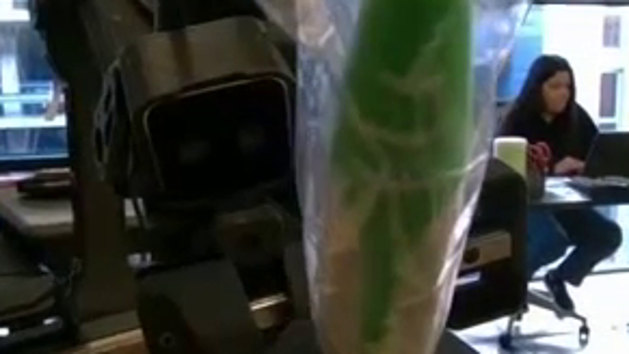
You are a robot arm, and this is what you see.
greater camera distance (the green toothbrush at <387, 160>, the surface at <530, 335>) ... The surface at <530, 335>
greater camera distance (the surface at <243, 352>, the surface at <426, 346>) ... The surface at <243, 352>
greater camera distance (the surface at <442, 257>, the surface at <578, 126>) ... The surface at <578, 126>
greater camera distance (the surface at <27, 318>, the surface at <336, 305>) ... The surface at <27, 318>
